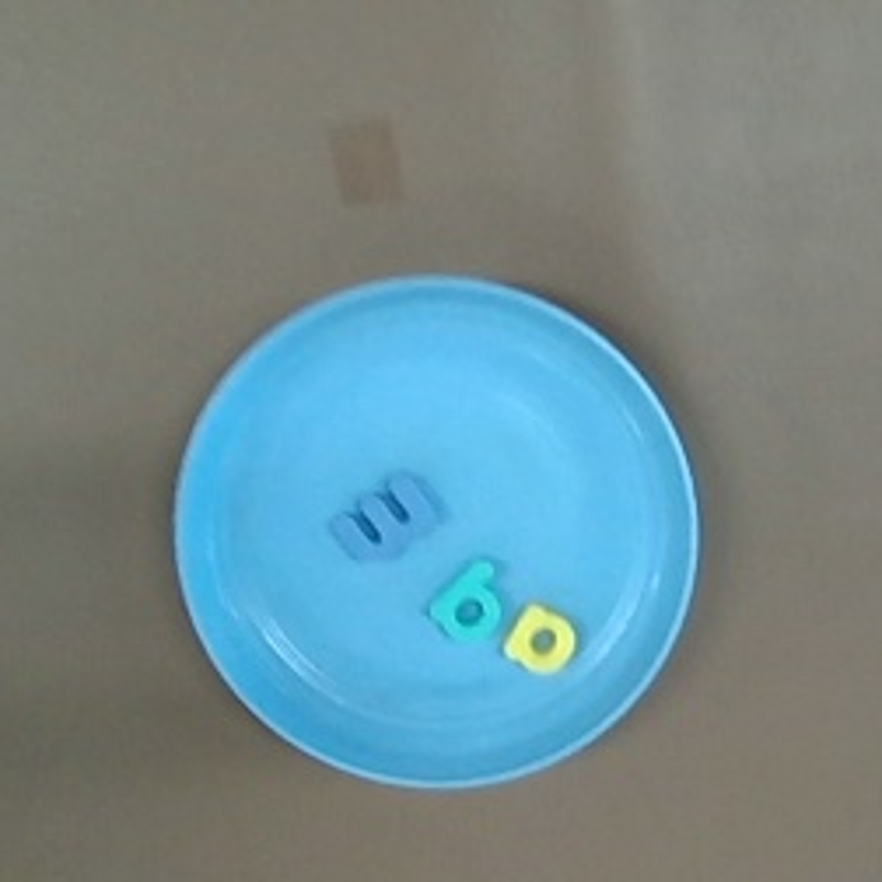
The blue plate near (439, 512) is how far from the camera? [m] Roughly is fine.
~0.54 m
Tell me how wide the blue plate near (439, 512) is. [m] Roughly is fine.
~0.20 m
